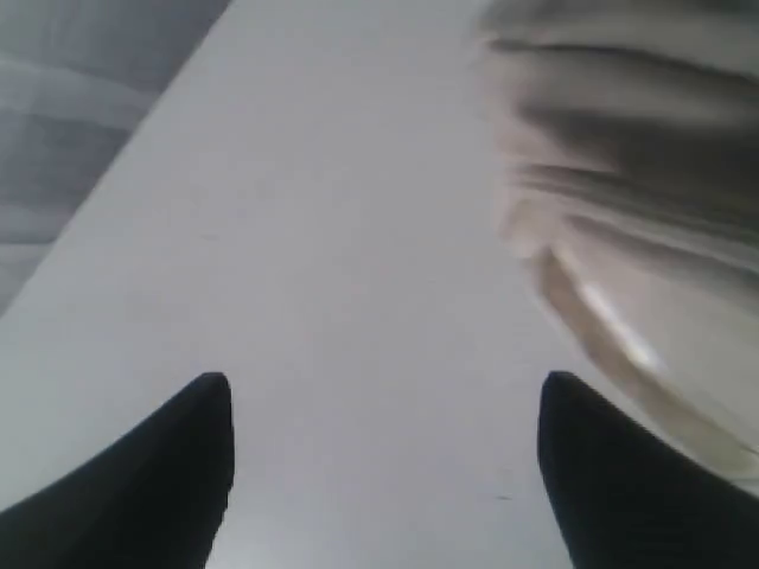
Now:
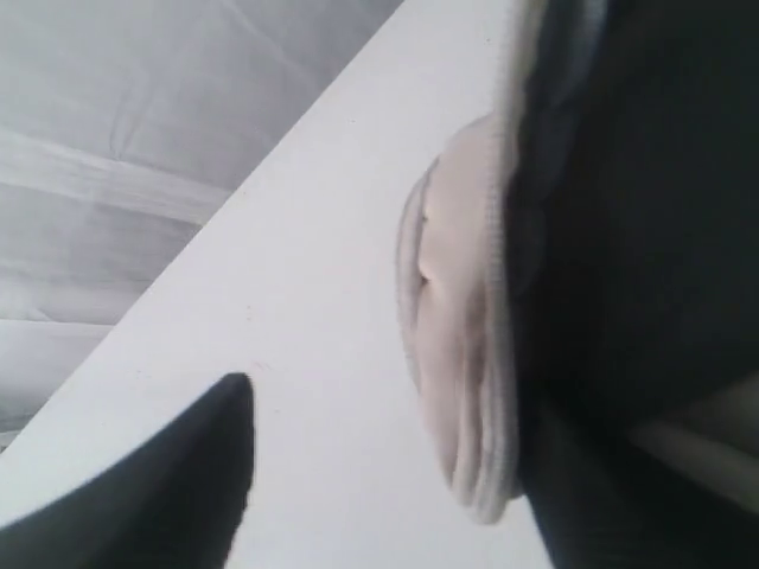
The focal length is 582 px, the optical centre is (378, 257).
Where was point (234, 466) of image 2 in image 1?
on the gripper
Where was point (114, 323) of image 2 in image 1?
[49, 243]
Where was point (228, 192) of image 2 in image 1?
[158, 99]
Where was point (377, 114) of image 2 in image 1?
out of view
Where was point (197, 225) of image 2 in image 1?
[130, 135]
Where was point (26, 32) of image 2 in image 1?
out of view
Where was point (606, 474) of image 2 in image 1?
on the gripper
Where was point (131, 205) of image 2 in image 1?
[62, 114]
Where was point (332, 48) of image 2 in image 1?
out of view
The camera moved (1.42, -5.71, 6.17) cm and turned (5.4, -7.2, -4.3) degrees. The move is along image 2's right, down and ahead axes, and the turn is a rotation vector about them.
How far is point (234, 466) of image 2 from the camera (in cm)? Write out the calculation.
Match in image 1: it moves with the camera, so can't triangulate
Estimated depth ≈ 10.4 cm
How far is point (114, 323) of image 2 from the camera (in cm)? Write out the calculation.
Match in image 1: (49, 243)
Lens distortion: small
Without the rotation = (49, 243) rotated by (-5.4, 7.2, 4.3) degrees = (139, 277)
Shift in y = 277 − 323 = -46 px
Pixels from centre = 277 − 257 = 20 px
Depth = (focal length × move down − pixels from centre × move ahead) / shift = (582 × (-5.71) − 20 × 6.17) / (-46) = (-3323.22 − 123.4) / (-46) = -3446.62 / (-46) = 74.9 cm
